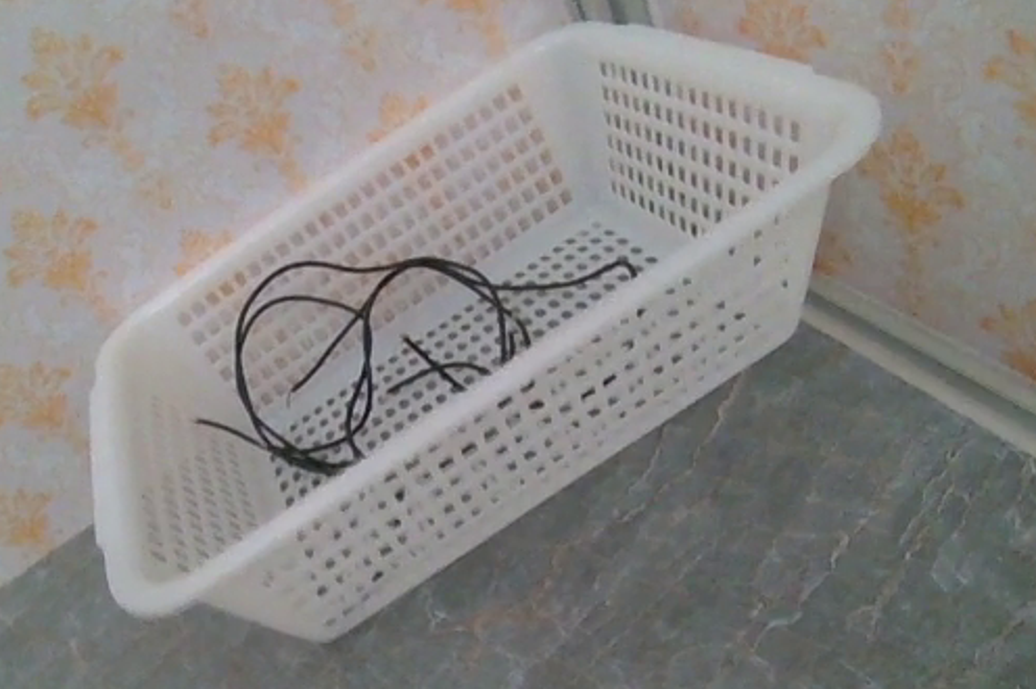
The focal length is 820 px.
Input: how wide would u say the white basket is
[1] 342 mm
[2] 86 mm
[3] 684 mm
[4] 171 mm
Output: 1
Input: What's the z-distance of the white basket from the camera?
[1] 275 mm
[2] 418 mm
[3] 634 mm
Output: 2
